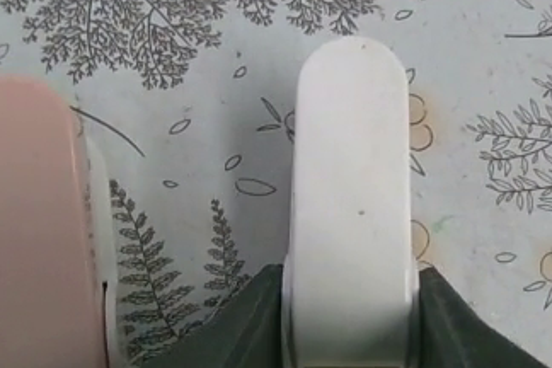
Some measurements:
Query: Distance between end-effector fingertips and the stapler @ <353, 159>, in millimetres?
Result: Distance is 36 mm.
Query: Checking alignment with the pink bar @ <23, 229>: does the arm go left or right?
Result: Left.
